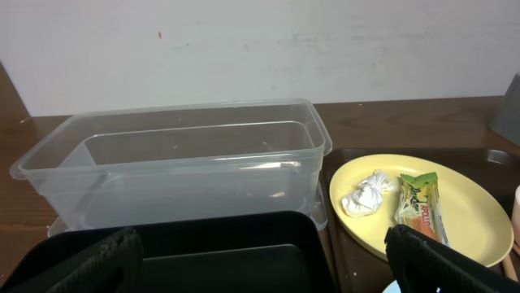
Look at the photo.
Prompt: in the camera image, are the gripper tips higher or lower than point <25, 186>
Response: The gripper tips are lower in the camera image.

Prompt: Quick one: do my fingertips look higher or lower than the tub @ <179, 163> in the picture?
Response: In the picture, the fingertips appear lower than the tub @ <179, 163>.

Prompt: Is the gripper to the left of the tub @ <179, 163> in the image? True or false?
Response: false

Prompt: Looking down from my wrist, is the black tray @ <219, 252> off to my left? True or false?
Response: true

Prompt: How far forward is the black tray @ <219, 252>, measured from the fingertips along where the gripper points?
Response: 0.13m or so.

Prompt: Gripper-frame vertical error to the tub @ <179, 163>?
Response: It's 0.05m down.

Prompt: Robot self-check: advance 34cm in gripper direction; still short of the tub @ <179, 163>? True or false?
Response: false

